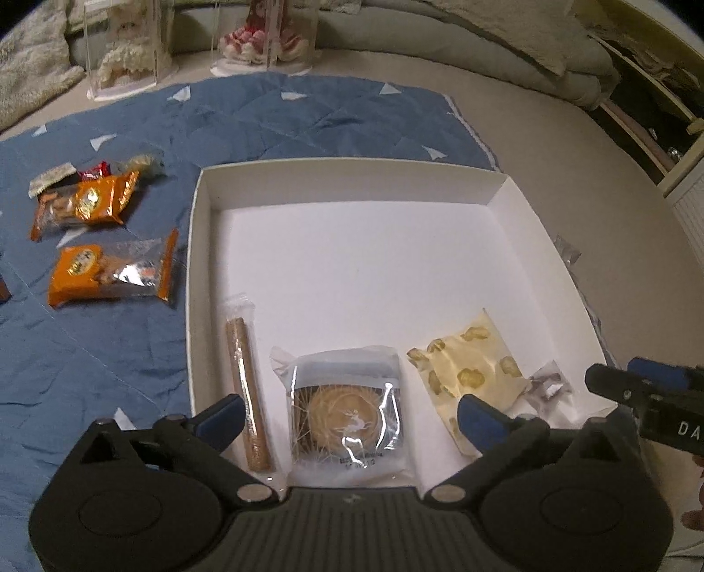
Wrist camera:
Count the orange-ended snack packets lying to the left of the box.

Two packets

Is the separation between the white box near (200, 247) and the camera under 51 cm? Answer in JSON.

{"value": true}

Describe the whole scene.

A large open white box sits on a blue quilted cloth with white triangles, holding several individually wrapped items near the gripper. More small wrapped snacks lie on the cloth to the left. Two clear display cases with decorative figures stand at the back, and a wooden shelf is at the upper right.

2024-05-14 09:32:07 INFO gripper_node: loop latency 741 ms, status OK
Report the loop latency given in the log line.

741 ms

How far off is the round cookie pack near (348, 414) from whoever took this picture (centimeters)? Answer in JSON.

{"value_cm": 19.4}

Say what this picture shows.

A black gripper is held over an open white box containing a few wrapped snacks, with more packets lying on blue quilted fabric beside it.

